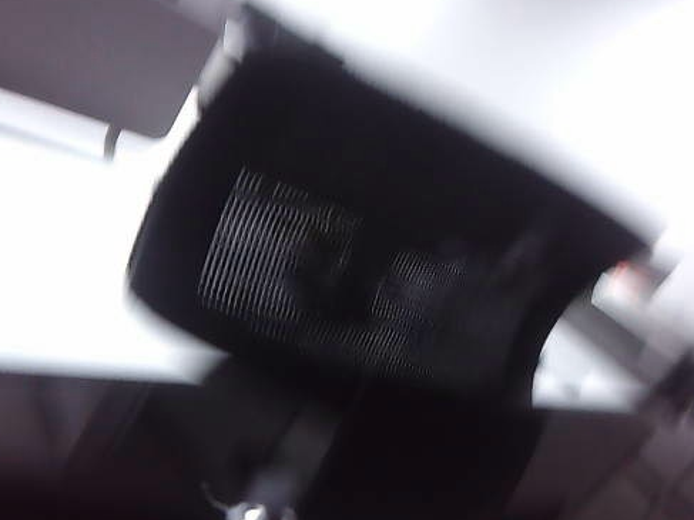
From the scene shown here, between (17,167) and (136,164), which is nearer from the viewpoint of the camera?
(17,167)

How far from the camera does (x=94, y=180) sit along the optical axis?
1104 mm

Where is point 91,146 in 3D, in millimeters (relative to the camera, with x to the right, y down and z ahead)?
(-487, -218, 1235)

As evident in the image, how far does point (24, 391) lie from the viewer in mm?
645

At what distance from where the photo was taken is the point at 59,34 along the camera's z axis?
1.161m

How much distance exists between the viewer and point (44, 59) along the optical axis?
1176mm

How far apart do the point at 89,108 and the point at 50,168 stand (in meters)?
0.285

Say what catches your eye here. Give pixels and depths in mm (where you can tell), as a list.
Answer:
- mesh headrest (334,275)
- divider panel (33,33): 1138 mm

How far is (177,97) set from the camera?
1.363 m

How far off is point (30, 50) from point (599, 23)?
1.947 m

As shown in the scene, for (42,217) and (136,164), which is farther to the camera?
(136,164)

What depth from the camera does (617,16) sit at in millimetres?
2341

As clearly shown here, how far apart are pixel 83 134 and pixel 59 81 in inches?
4.08

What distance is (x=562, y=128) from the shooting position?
2.451 metres

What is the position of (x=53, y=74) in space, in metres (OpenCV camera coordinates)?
(-0.545, -0.344, 1.204)

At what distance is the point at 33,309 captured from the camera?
70.5cm

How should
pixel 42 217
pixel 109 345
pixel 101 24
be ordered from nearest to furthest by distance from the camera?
1. pixel 109 345
2. pixel 42 217
3. pixel 101 24

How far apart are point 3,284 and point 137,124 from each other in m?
0.718
